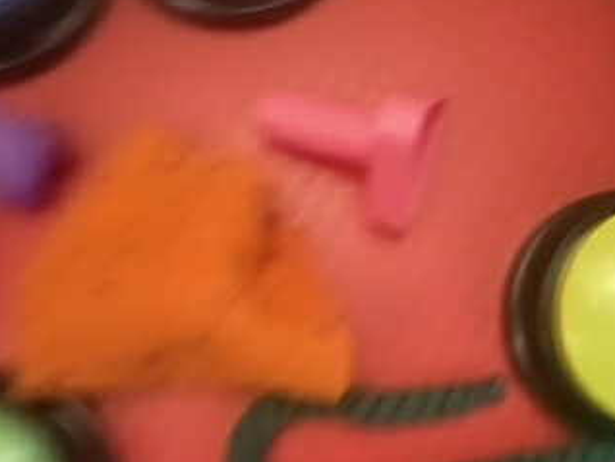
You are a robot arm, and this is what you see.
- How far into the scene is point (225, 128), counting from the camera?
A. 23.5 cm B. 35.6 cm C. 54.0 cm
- A. 23.5 cm
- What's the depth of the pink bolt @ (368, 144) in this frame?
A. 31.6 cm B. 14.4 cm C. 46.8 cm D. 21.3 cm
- D. 21.3 cm
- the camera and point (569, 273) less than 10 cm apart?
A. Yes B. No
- B. No
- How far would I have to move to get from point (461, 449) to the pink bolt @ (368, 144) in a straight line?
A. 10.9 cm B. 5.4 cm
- A. 10.9 cm
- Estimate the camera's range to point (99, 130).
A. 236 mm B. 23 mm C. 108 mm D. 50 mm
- A. 236 mm
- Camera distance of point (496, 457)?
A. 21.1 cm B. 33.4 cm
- A. 21.1 cm
